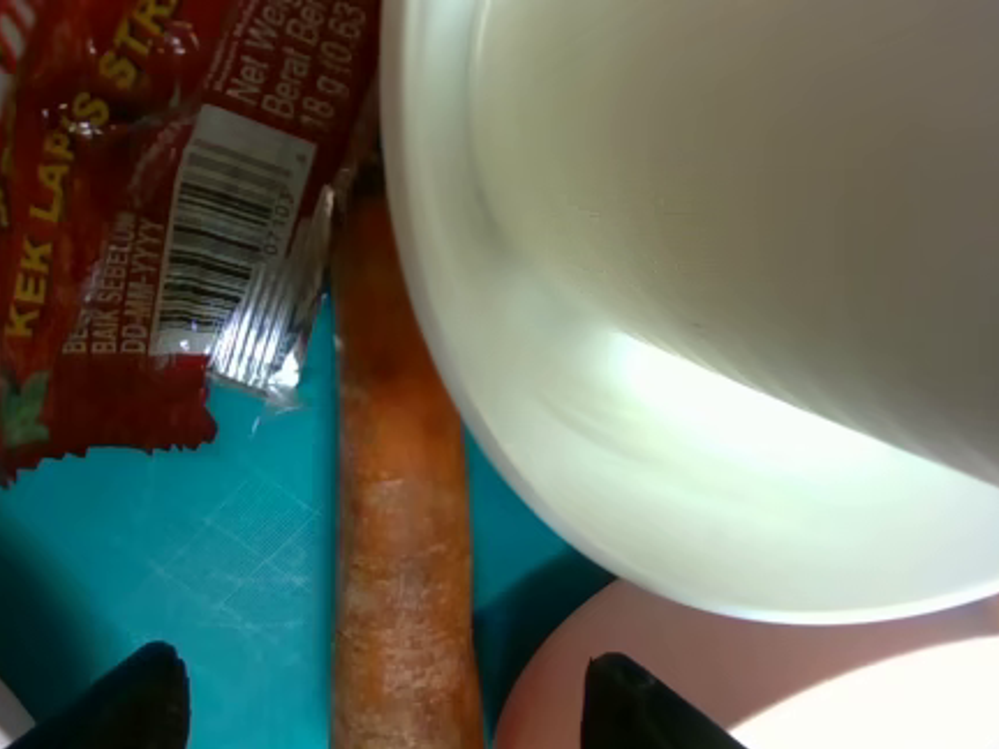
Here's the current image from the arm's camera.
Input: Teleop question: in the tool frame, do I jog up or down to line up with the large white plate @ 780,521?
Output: up
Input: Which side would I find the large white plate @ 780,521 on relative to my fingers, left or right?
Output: right
